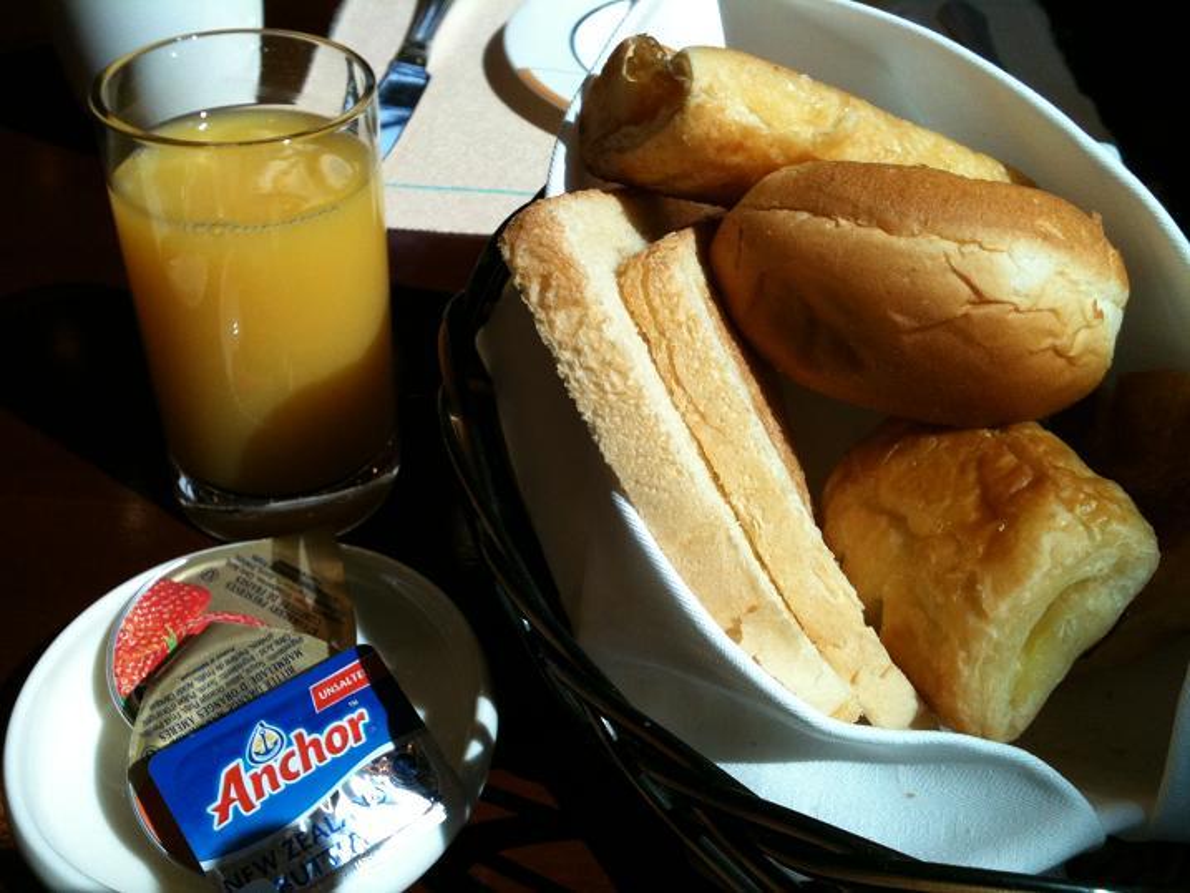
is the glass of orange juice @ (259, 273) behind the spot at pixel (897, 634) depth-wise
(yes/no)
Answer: yes
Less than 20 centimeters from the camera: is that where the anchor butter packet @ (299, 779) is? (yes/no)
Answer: no
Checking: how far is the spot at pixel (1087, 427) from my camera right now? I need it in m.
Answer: approx. 0.296 meters
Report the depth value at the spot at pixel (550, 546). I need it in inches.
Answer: approx. 11.3 inches
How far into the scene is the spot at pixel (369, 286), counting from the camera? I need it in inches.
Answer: approx. 12.7 inches
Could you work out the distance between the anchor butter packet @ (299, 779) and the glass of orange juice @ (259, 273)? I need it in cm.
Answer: approx. 9.3 centimeters
